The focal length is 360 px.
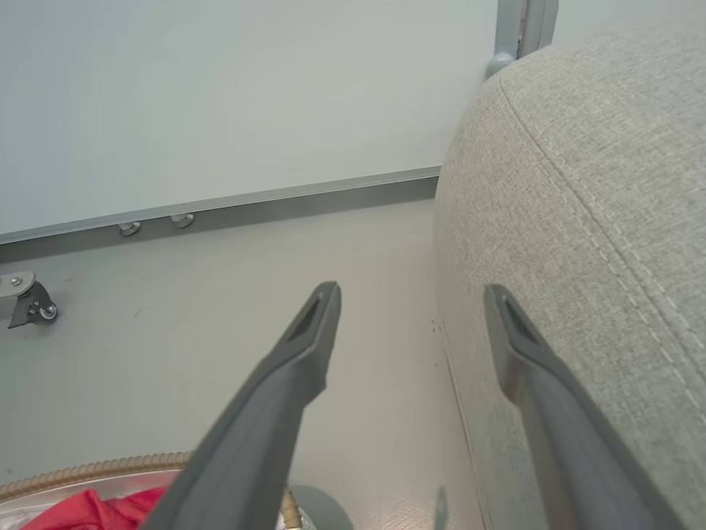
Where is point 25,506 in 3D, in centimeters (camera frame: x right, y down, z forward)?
(-24.3, 17.8, 27.5)

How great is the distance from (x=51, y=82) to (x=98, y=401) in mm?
424

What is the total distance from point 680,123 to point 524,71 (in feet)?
0.343

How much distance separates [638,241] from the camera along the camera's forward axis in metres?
0.111

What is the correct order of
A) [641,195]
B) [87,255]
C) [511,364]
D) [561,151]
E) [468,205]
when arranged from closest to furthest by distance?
[511,364] → [641,195] → [561,151] → [468,205] → [87,255]

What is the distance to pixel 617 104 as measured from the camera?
14.9 centimetres

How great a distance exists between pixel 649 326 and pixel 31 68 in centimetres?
70.8

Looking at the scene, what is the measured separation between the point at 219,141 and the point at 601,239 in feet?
1.892

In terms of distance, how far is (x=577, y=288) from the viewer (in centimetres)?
12.1

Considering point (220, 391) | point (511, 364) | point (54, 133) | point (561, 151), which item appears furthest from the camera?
point (54, 133)

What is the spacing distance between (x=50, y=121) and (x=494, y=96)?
2.065 feet

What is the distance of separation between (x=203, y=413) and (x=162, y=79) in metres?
0.435

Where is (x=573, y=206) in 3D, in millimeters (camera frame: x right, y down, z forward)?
(85, -23, 135)

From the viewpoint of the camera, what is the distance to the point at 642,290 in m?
0.103

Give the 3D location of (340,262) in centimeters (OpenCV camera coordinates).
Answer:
(-1.8, -0.4, 58.5)

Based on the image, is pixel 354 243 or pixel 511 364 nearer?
pixel 511 364

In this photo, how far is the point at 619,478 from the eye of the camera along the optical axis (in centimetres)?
5.2

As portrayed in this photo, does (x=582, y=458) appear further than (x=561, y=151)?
No

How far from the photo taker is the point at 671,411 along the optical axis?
0.280 ft

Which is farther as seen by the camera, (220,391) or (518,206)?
(220,391)

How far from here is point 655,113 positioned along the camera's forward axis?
13.5 cm

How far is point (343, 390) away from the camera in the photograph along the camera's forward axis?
0.429 m

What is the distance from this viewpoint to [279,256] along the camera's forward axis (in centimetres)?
62.6
